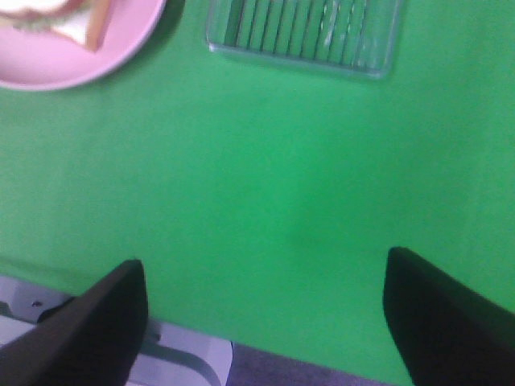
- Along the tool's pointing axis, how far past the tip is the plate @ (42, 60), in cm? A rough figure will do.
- 25cm
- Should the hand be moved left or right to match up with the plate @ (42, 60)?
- left
